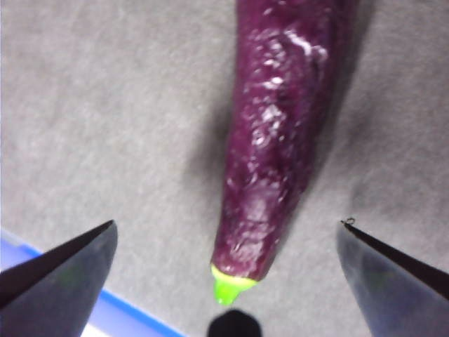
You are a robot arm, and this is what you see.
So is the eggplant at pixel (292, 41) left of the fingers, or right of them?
right
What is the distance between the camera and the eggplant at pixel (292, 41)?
105 mm
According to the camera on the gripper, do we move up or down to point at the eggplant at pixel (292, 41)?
up
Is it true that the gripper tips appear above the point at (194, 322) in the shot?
yes
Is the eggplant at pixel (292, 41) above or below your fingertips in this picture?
above
